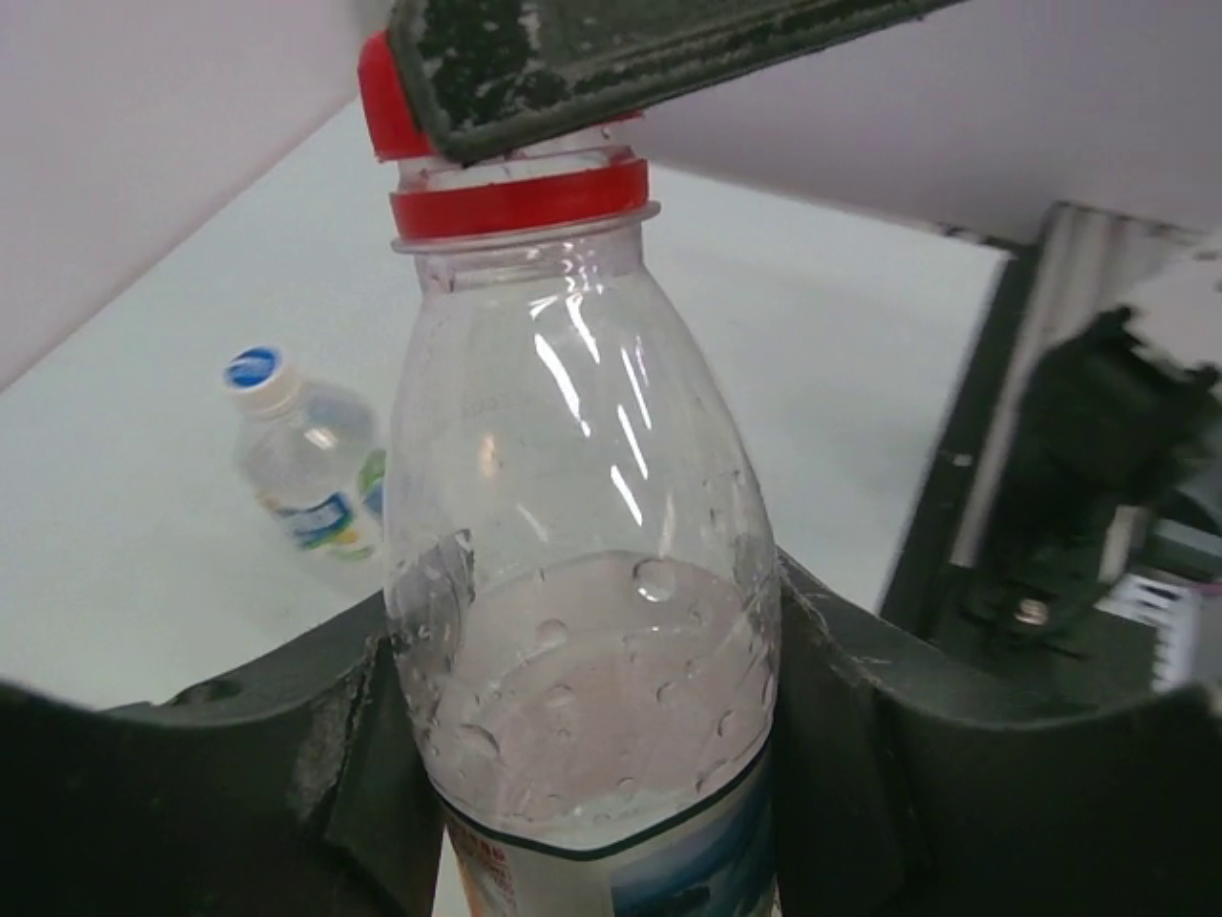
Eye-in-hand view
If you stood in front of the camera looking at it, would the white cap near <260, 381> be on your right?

Yes.

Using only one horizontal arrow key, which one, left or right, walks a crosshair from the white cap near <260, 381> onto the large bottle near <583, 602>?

Right.

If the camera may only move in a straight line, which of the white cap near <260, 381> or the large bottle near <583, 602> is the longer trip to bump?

The white cap.

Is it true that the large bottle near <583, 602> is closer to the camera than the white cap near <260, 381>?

Yes.

